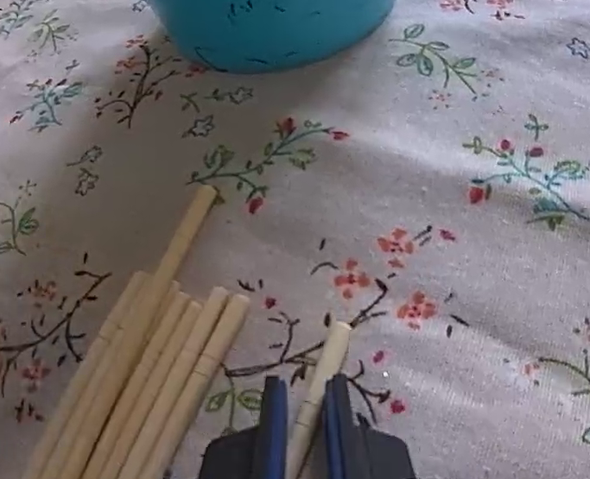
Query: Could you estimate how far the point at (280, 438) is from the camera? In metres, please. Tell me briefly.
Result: Relative to the camera, the point at (280, 438) sits at a depth of 0.096 m.
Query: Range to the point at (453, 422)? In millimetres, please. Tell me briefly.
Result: From the lens, the point at (453, 422) is about 116 mm away.
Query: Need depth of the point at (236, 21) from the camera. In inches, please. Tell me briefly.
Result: The z-distance from the camera to the point at (236, 21) is 6.8 in.
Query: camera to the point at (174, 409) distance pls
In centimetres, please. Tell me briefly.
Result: Relative to the camera, the point at (174, 409) sits at a depth of 13.3 cm.
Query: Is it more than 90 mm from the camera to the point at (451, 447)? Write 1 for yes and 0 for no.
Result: 1
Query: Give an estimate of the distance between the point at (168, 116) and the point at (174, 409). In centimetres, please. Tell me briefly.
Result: Measured in 3D, the distance from the point at (168, 116) to the point at (174, 409) is 11.0 cm.
